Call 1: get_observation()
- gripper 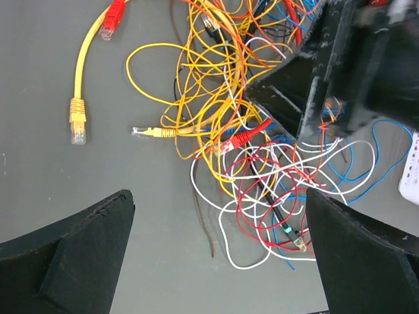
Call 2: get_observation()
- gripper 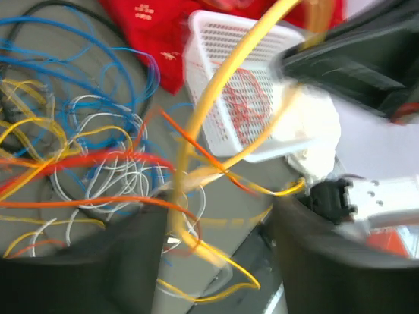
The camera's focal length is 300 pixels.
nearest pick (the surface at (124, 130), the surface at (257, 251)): the surface at (124, 130)
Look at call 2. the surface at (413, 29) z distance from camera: 17 cm
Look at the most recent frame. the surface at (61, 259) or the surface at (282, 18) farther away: the surface at (282, 18)
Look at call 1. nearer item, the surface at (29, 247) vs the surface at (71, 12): the surface at (29, 247)
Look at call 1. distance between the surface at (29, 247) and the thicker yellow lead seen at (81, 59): 25 cm
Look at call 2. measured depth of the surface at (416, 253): 85 cm
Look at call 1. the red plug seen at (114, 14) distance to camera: 29 cm
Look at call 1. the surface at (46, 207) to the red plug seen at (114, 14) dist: 20 cm
